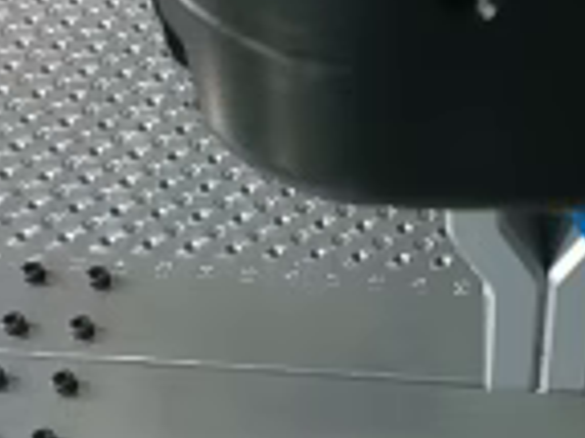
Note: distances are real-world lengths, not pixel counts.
Length of the straight line joining the point at (87, 431) and the point at (165, 403)? -> About 3.4 cm
The point at (165, 403) — depth? -> About 53.8 cm
How far back from the lens is the point at (263, 251)? -> About 59.5 cm
